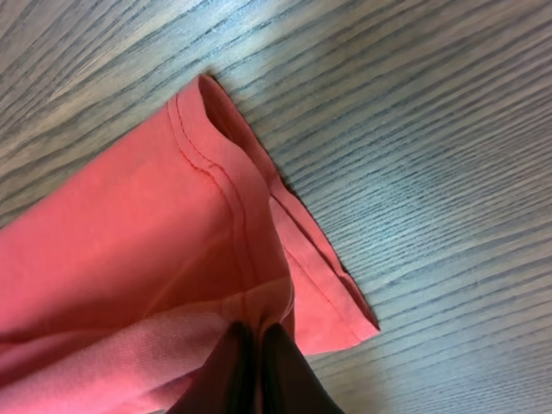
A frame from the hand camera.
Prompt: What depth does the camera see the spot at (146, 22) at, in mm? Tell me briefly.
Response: The spot at (146, 22) has a depth from the camera of 147 mm.

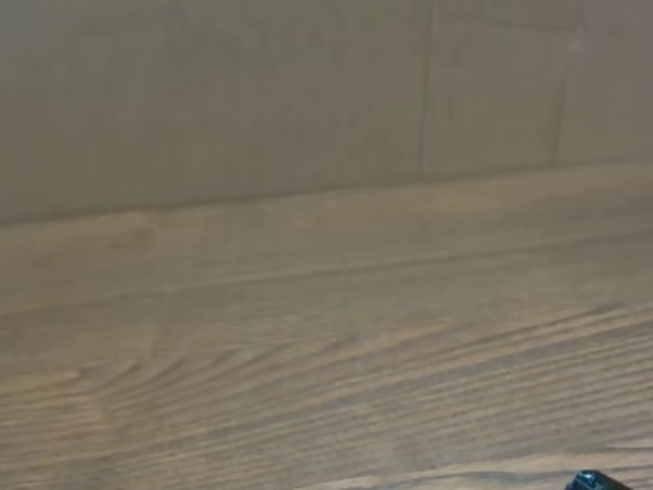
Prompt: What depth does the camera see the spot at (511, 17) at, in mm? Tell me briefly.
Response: The spot at (511, 17) has a depth from the camera of 589 mm.

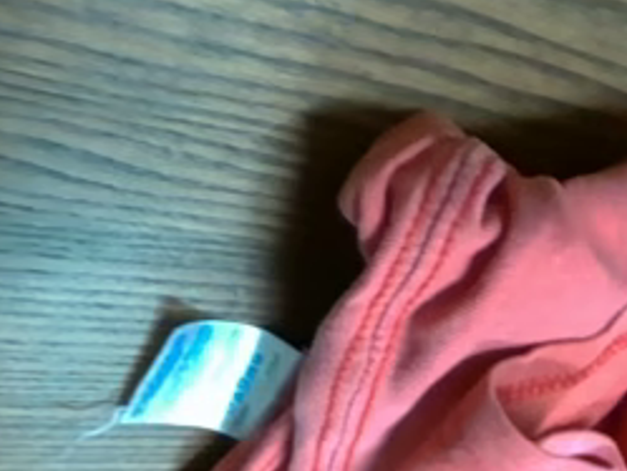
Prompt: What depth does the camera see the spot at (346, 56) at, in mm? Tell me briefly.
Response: The spot at (346, 56) has a depth from the camera of 162 mm.

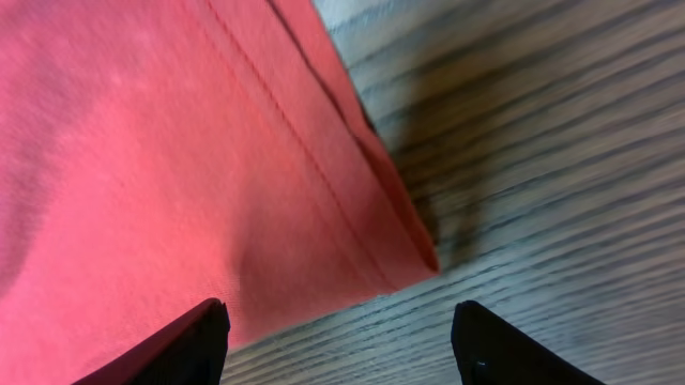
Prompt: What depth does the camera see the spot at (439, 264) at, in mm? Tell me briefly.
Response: The spot at (439, 264) has a depth from the camera of 110 mm.

